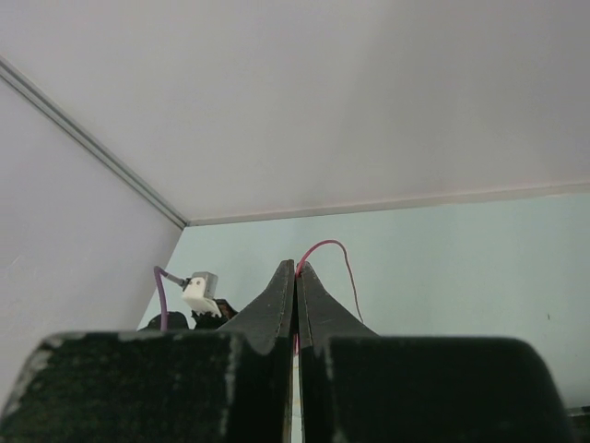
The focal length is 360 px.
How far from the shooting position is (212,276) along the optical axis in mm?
588

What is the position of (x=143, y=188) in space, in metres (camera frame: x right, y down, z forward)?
(-0.451, -0.101, 1.038)

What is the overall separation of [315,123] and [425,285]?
1.219 feet

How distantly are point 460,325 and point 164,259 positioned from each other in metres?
0.856

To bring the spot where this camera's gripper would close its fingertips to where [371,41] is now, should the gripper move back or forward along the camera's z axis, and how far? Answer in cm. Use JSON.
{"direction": "forward", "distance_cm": 38.6}

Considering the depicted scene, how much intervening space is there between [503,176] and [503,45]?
0.893 feet

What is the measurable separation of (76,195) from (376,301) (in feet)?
2.508

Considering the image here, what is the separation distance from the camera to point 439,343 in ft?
0.109

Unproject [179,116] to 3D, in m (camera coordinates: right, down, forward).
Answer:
(-0.258, -0.230, 0.771)

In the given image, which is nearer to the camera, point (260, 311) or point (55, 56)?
point (260, 311)

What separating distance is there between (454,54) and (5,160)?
90.0 cm

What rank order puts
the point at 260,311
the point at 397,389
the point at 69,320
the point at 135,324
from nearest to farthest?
the point at 397,389 → the point at 260,311 → the point at 69,320 → the point at 135,324

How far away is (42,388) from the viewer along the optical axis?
0.101 feet

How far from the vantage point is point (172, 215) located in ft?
3.705

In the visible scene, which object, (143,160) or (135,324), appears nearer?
(143,160)

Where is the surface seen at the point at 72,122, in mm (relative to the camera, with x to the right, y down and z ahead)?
(-553, -247, 870)

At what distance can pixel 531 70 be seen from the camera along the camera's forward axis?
0.514 m

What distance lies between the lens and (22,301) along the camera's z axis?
0.777 metres

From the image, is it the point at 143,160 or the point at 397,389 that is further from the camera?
the point at 143,160

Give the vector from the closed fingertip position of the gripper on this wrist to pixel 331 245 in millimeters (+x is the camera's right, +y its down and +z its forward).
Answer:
(76, 32, 686)

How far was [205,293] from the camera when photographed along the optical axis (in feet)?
1.854

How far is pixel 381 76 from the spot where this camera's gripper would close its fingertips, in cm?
51.7

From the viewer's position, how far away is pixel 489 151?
0.649 m

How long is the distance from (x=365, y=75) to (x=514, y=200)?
0.383 m

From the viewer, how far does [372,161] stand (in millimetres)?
740

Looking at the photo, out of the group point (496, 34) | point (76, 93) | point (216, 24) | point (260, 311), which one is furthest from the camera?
point (76, 93)

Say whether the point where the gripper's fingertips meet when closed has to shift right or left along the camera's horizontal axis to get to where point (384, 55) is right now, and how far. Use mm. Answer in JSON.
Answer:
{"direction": "right", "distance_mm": 133}
